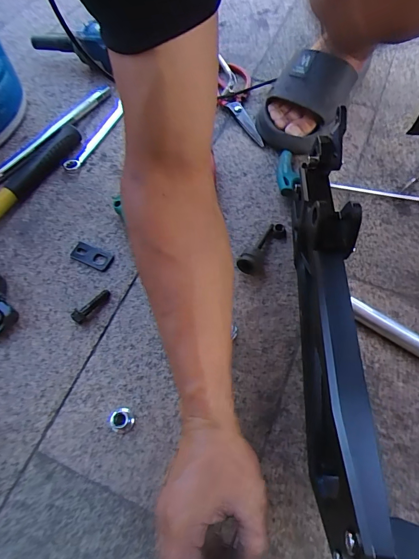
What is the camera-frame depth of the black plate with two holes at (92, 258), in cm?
44.1
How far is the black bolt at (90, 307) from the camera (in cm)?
40.2
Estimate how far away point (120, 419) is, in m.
0.35
